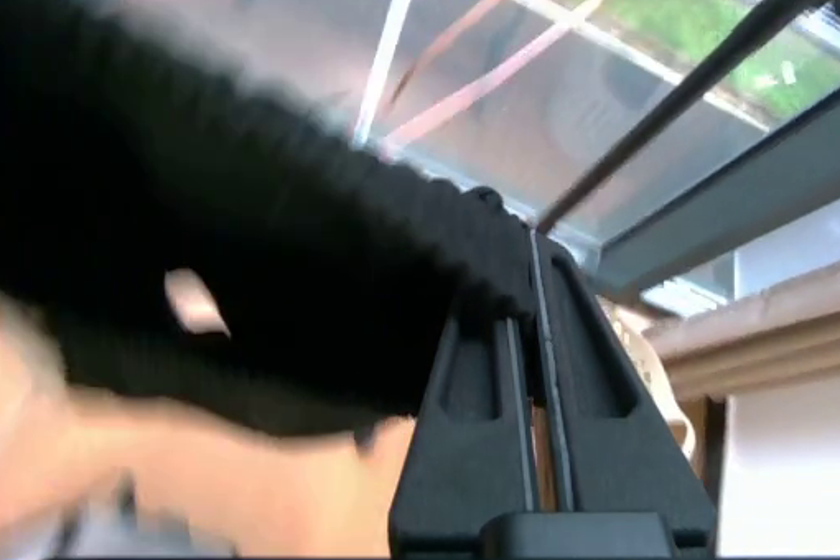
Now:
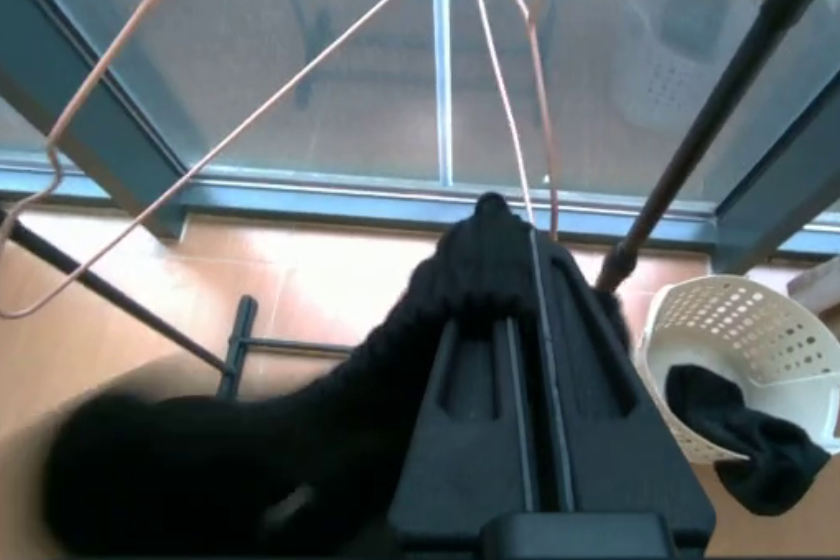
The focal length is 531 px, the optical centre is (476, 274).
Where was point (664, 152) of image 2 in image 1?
[574, 181]
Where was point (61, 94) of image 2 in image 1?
out of view
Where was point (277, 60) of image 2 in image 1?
out of view
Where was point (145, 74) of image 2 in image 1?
out of view
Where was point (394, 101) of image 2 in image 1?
[340, 41]
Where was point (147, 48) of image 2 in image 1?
out of view
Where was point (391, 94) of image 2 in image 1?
[339, 33]
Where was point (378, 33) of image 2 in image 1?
out of view
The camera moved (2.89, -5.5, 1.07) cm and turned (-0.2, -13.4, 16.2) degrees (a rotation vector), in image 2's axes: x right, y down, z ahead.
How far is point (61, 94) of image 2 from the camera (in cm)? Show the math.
Match in image 1: out of view, so can't triangulate
Estimated depth ~ 100.5 cm
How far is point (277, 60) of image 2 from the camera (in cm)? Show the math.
Match in image 1: out of view, so can't triangulate
Estimated depth ~ 105.1 cm
